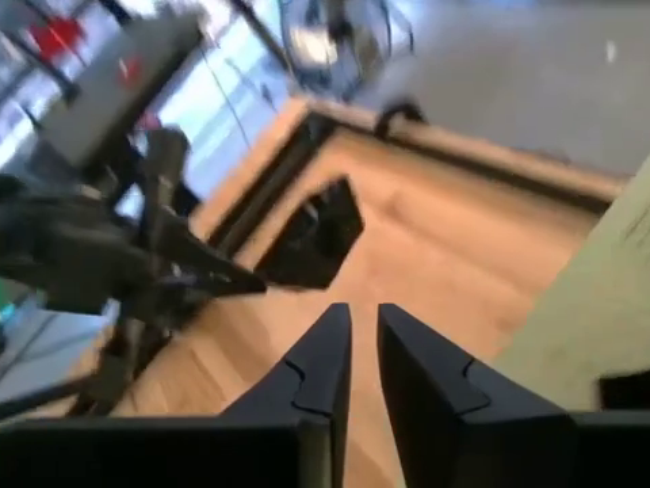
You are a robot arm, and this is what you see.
Prompt: How far left/right must the TCP travel to sit in line with the pale green perforated board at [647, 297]?
Response: Centering the tool tip on the pale green perforated board calls for a sideways translation of 6.4 inches to the right.

Prompt: Please estimate how far the pale green perforated board lies ahead of the gripper tips along its pointing axis.
Response: The axial distance from the jaws to the pale green perforated board is 4.5 inches.

